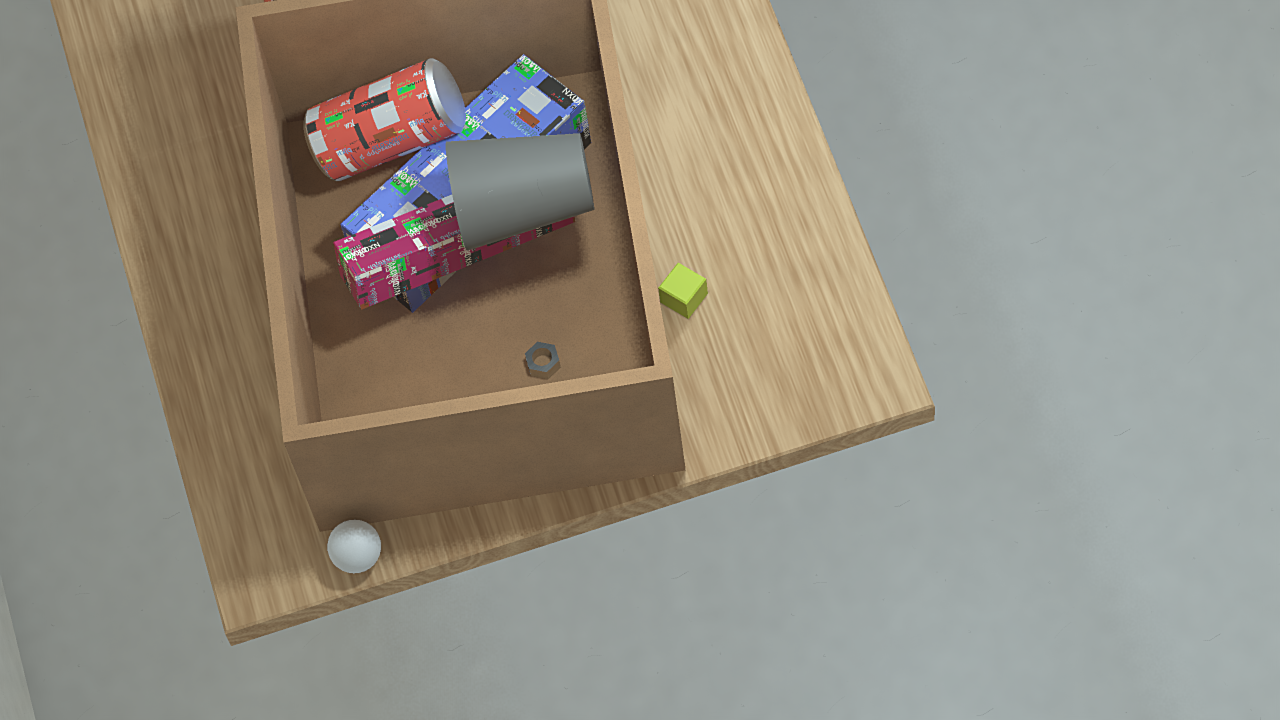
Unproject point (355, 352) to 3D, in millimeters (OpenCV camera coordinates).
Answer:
(-236, -6, 2586)

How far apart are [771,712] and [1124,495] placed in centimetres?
47.0

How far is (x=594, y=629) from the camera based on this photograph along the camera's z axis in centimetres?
346.0

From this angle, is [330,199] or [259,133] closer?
[259,133]

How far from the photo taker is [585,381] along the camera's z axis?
2.372 meters

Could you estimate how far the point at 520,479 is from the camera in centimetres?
248.8

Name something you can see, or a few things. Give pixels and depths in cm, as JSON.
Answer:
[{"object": "nut", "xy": [541, 351], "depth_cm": 256.6}, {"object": "cup", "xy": [516, 184], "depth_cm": 243.3}]

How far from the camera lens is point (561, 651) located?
3451 mm

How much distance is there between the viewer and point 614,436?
2.444 meters

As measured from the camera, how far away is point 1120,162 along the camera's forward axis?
3680 millimetres

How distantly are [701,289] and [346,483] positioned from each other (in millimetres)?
344

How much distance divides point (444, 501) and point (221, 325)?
26.3 centimetres

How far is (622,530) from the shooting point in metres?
3.512

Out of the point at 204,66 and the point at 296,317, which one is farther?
the point at 204,66

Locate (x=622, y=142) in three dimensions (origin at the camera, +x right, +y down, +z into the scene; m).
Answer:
(-0.014, -0.172, 2.464)

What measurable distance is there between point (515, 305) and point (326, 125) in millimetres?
216

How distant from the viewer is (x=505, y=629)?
346.8cm
